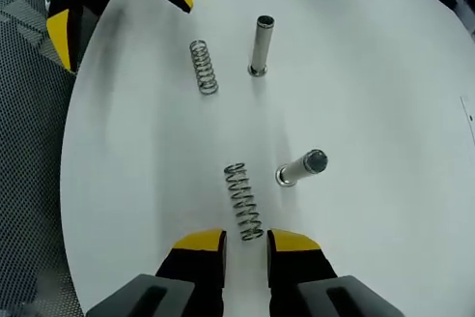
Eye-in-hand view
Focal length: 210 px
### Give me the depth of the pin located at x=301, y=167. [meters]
Depth: 0.095 m.

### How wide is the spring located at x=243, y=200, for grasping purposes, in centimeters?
Probably around 1.6 cm.

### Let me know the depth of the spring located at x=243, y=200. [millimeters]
The camera is 136 mm from the spring located at x=243, y=200.

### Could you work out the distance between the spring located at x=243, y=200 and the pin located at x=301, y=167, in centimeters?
Close to 5.6 cm.

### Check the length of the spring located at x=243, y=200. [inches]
I'd say 2.1 in.

